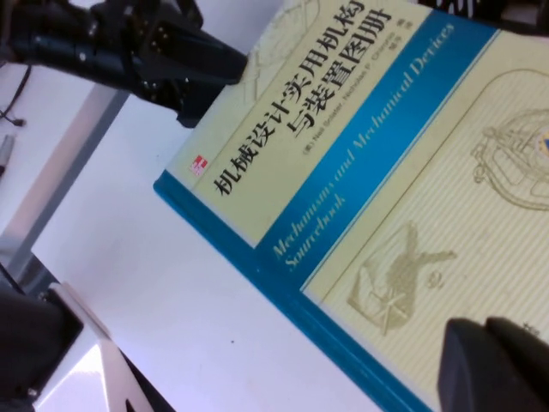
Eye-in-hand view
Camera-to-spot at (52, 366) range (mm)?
544
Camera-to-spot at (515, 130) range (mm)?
267
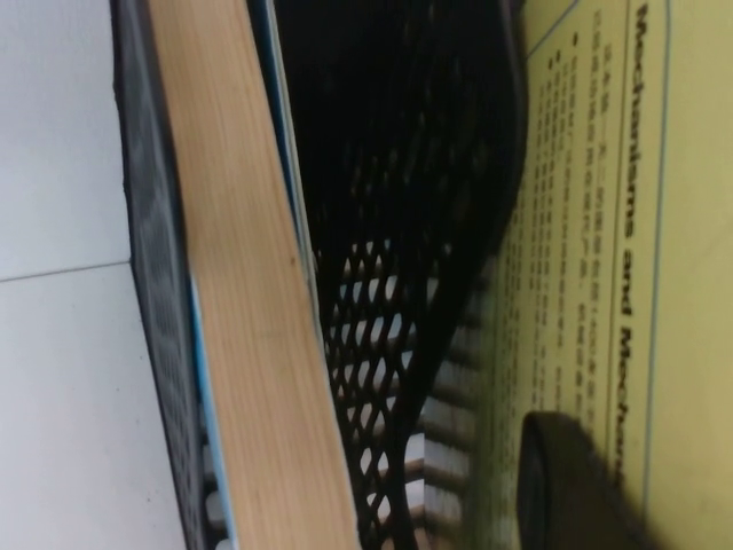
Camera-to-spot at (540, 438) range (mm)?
100
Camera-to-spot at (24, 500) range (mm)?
371
